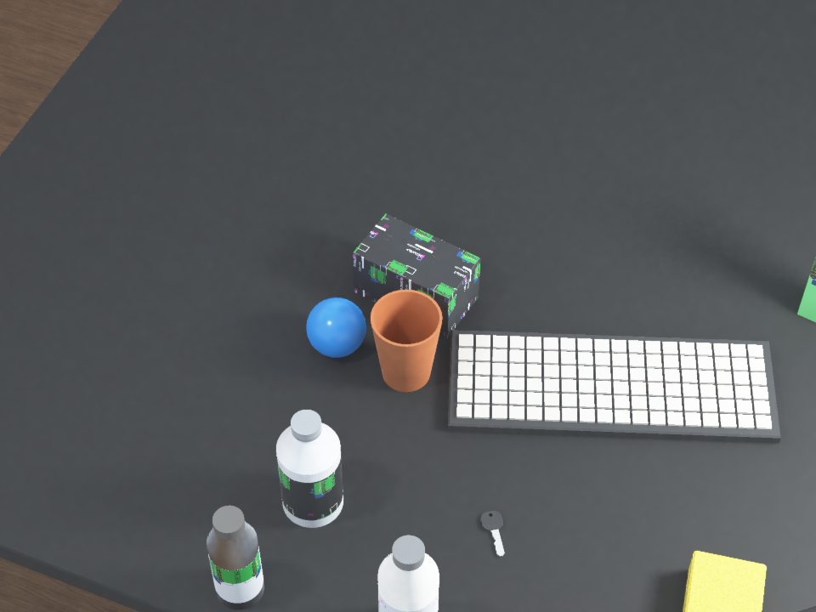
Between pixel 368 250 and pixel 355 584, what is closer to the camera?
pixel 355 584

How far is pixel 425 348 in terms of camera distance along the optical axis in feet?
5.483

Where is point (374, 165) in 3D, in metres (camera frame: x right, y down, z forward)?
(-0.042, -0.174, 1.953)

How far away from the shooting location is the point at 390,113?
2.008m

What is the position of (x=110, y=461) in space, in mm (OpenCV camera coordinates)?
(-319, 167, 1686)

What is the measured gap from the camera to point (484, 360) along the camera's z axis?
1.749 metres

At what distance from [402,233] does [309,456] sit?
0.346 metres

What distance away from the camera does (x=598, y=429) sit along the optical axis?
1.697 meters

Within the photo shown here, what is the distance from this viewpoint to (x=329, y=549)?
5.319ft

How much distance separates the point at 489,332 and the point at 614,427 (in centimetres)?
18.3

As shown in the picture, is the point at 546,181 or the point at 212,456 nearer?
the point at 212,456

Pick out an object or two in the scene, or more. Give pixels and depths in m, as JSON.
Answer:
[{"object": "cup", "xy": [406, 326], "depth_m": 1.740}]

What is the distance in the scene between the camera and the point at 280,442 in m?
1.569

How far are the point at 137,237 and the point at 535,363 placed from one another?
504mm

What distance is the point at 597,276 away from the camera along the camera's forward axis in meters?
1.844

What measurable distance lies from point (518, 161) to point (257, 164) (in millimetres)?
324

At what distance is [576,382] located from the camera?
1.734m

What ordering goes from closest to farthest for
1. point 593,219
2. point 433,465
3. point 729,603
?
1. point 729,603
2. point 433,465
3. point 593,219
